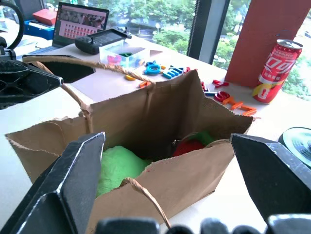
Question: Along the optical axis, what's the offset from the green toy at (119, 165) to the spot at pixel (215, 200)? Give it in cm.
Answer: Around 3.7 centimeters, I think.

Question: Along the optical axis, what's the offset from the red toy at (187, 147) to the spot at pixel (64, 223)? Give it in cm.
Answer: Around -19.4 centimeters, I think.

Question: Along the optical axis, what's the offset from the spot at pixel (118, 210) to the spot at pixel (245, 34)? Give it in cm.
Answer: Around 31.3 centimeters, I think.

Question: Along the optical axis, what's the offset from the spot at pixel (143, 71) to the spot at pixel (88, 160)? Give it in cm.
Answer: Around -52.9 centimeters, I think.

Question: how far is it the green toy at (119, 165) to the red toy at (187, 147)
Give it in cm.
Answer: Around 9.2 centimeters, point to point.

